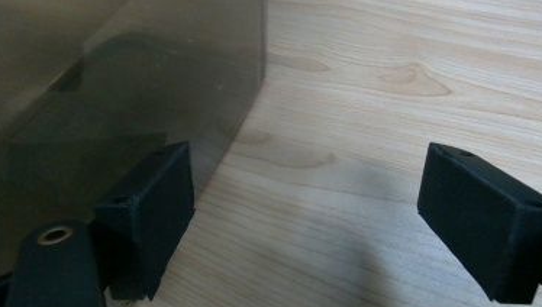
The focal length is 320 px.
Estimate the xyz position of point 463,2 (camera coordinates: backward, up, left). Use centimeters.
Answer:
(-20.8, 10.2, -13.0)

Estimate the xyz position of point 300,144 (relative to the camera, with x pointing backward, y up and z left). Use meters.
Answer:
(-0.155, 0.005, -0.015)

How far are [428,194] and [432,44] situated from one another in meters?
0.133

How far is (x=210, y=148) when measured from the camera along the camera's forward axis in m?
0.149

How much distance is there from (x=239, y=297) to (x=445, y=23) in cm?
20.0

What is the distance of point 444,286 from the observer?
116mm

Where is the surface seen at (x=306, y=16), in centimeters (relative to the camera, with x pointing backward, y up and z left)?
(-21.2, 9.3, -2.4)

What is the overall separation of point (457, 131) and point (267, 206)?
0.099 meters

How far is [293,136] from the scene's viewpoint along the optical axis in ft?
0.518

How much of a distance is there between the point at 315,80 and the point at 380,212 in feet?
0.273

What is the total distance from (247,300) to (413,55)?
0.160 m

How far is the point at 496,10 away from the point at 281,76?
0.492 ft

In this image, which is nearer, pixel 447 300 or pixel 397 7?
pixel 447 300

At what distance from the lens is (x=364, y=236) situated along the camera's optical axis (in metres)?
0.128

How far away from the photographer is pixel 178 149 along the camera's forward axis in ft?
0.296

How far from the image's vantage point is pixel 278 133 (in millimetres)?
160

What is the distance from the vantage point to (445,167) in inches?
3.36

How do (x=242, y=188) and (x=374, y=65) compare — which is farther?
(x=374, y=65)

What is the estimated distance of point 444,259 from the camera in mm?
121

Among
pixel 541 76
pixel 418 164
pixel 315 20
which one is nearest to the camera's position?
pixel 418 164

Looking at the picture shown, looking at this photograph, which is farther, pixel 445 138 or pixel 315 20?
pixel 315 20

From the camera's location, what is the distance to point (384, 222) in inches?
5.14

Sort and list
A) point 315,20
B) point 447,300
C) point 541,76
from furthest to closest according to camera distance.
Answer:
point 315,20
point 541,76
point 447,300
